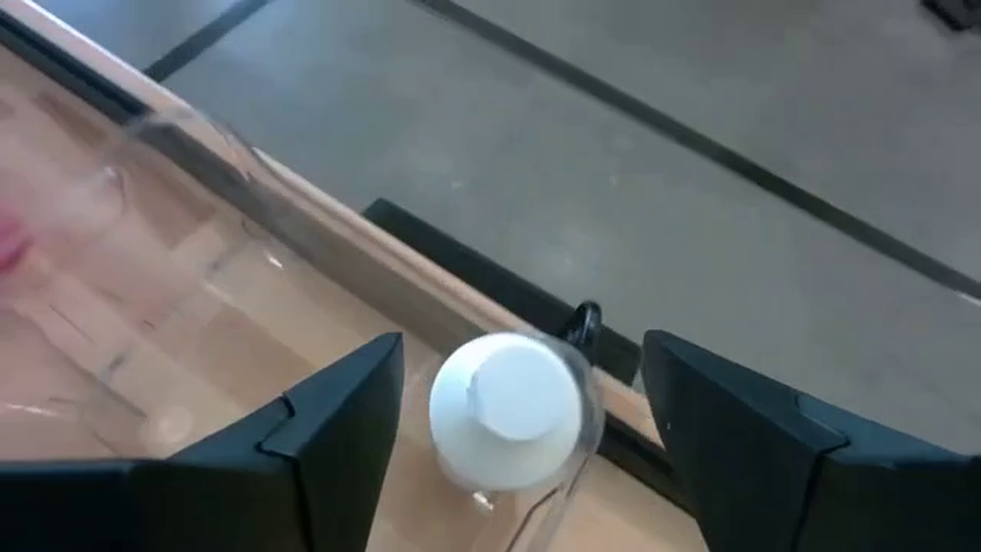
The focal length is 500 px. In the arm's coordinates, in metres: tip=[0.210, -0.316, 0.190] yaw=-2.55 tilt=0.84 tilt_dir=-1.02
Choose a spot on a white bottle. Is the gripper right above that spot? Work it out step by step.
White bottle: pixel (506, 407)
Going straight down, the gripper lands at: (523, 387)
Offset right in the picture ≈ -0.004 m
Offset up in the picture ≈ -0.006 m
Picture right, in the arm's axes = (cos(yaw), sin(yaw)) = (cos(-2.55), sin(-2.55)) = (-0.830, -0.558)
Picture up, in the arm's axes = (-sin(yaw), cos(yaw)) = (0.558, -0.830)
Move = offset right × picture right + offset up × picture up = -0.004 × (-0.830, -0.558) + (-0.006) × (0.558, -0.830) = (0.000, 0.007) m
Target = tip + move = (0.210, -0.316) + (0.000, 0.007) = (0.210, -0.309) m
Length of the move = √(0.000² + 0.007²) = 0.007 m
Lined up (within 0.02 m)? 0.007 < 0.02, so yes
